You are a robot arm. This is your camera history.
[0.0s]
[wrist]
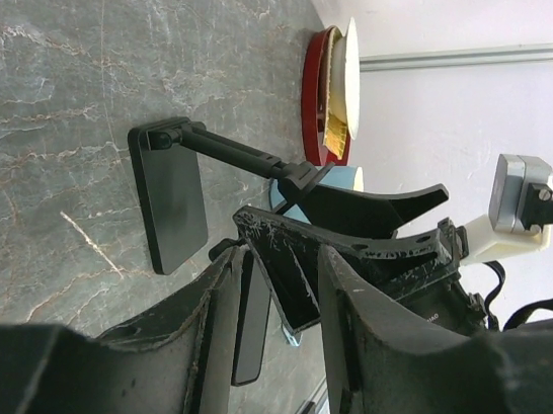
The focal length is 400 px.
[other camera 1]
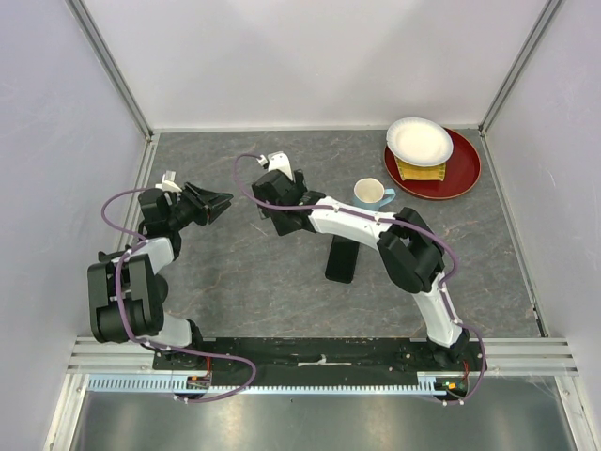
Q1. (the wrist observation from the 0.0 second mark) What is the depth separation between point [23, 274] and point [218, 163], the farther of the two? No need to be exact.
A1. 185 millimeters

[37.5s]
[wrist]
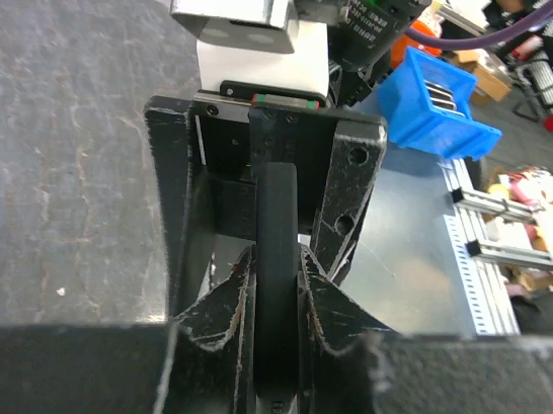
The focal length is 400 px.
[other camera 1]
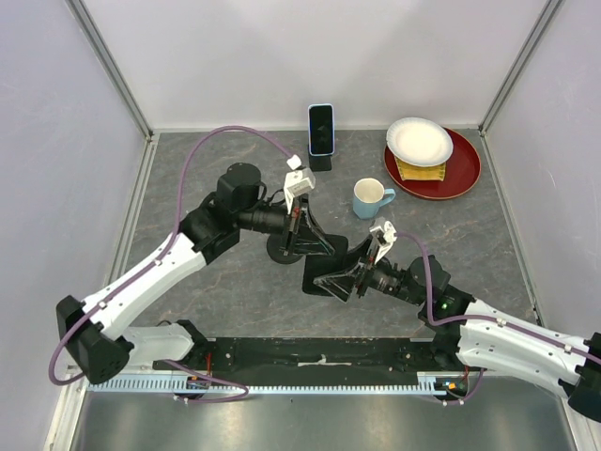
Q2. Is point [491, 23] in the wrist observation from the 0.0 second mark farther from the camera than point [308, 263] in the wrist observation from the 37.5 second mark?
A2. Yep

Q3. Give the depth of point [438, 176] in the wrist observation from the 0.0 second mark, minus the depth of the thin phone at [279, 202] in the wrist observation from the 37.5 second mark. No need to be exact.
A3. 779 millimeters

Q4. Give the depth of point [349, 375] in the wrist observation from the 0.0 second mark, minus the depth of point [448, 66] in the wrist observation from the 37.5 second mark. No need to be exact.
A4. -709 millimeters

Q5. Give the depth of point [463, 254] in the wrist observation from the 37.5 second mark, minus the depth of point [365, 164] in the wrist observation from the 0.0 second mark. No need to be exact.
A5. -223 millimeters

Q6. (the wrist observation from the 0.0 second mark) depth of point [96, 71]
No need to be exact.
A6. 243 millimeters

